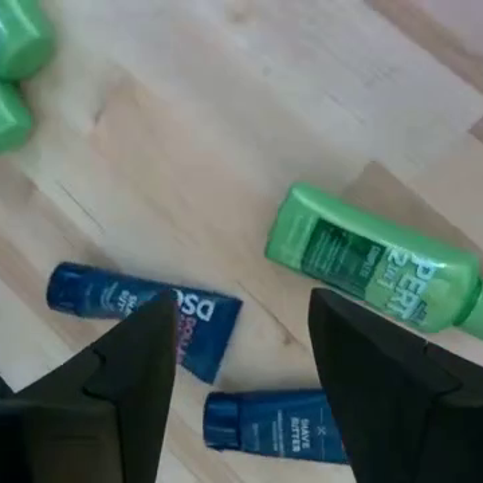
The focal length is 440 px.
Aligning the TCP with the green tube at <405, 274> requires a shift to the right.
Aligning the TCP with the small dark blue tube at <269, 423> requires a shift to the right.
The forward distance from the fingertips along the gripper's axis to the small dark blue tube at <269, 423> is 71 mm.
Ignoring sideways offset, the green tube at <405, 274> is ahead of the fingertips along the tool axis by 56 mm.
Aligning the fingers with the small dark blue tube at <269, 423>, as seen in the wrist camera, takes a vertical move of 101 mm down.
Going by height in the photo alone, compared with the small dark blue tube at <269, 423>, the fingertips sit higher.
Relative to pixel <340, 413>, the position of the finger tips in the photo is higher.
